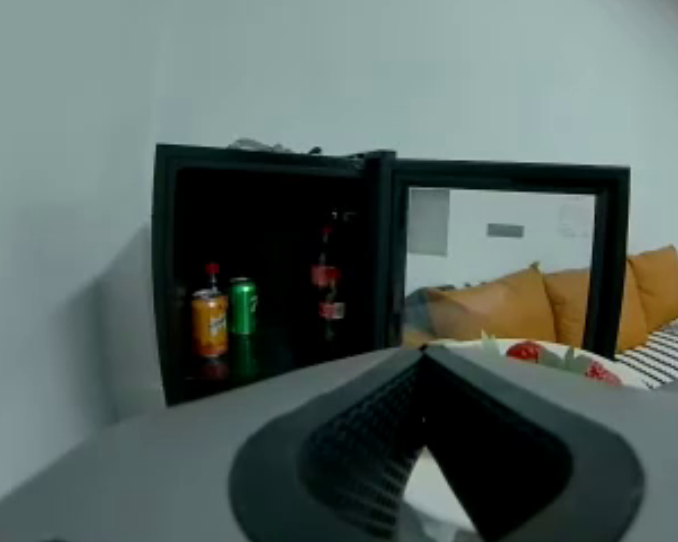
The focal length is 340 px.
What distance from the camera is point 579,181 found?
14.44 inches

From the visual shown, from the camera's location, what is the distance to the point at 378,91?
0.933 meters

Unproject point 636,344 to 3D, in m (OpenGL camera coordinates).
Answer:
(1.001, -0.328, -0.949)

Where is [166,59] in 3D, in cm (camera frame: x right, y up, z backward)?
(-51.4, 55.0, -81.2)

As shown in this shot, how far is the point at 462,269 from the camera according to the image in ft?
1.655

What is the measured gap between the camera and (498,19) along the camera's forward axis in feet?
3.011

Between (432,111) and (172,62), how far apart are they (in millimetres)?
803

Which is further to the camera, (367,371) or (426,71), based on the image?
(426,71)

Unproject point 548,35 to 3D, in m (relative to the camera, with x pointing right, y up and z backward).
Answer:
(0.815, 0.911, -0.958)

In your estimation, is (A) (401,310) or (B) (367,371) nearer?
(B) (367,371)

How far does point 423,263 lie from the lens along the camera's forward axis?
1.715ft

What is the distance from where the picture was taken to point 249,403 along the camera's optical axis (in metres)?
0.087

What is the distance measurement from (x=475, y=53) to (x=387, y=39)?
1.094 feet

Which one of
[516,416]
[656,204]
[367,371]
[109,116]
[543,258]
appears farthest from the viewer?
[656,204]

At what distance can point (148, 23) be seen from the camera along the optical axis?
0.770m

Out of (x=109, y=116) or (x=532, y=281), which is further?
(x=109, y=116)

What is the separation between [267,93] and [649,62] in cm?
188.4

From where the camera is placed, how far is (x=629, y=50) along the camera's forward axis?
1.029 m

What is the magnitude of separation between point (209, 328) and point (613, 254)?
2.113 ft

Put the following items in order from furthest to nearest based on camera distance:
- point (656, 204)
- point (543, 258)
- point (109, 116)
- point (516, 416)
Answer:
point (656, 204) → point (109, 116) → point (543, 258) → point (516, 416)

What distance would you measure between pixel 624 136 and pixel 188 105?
176.1 centimetres

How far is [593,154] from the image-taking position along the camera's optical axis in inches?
44.00

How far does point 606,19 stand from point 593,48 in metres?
0.233
